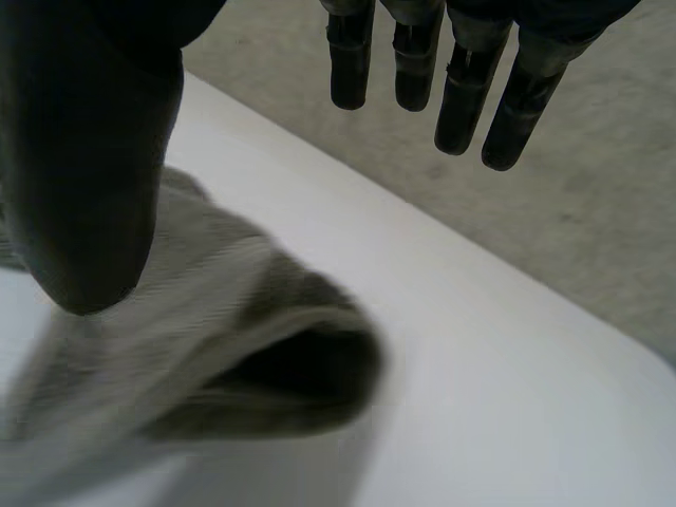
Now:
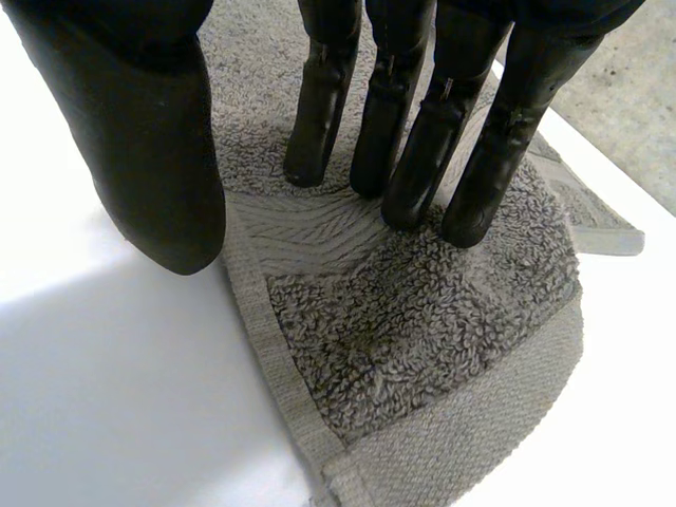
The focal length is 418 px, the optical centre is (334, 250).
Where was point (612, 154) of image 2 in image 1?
[459, 228]
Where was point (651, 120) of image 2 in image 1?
[478, 199]
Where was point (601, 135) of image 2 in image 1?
[447, 215]
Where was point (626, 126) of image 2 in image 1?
[463, 205]
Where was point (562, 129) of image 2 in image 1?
[416, 218]
